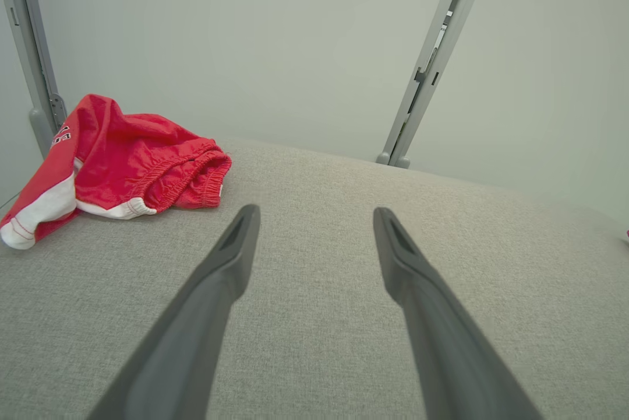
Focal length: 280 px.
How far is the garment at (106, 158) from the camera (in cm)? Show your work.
Real size ≈ 13.7 cm
Edge pixels: (92, 95), (120, 219)
Size in the image = √((120 − 92)² + (219 − 95)²) = 127 px
Depth = focal length × real size ÷ size in the image = 280 × 13.7 ÷ 127 = 30.2 cm
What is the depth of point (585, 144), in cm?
87.3
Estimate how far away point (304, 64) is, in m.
0.754
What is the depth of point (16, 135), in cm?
61.3
